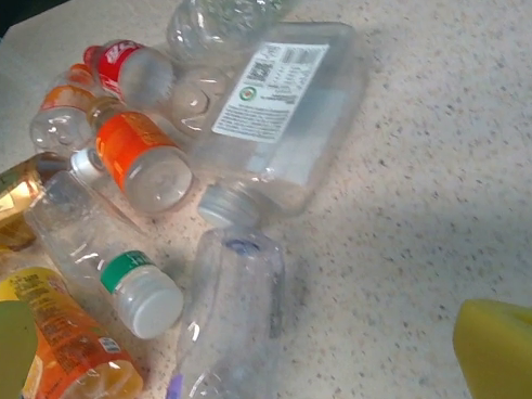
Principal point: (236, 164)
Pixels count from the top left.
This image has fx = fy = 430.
Question: What would the camera-frame (x right, y down, z forward) coordinates of the white label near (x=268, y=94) be, in mm, if you shifted the origin to the gripper's fingertips?
Answer: [21, -84, 205]

Question: Find the displacement vector from the gripper fingertips to the bottle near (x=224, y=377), in mm, with components along the camera axes, x right, y down, z forward.
Answer: [-8, 82, 139]

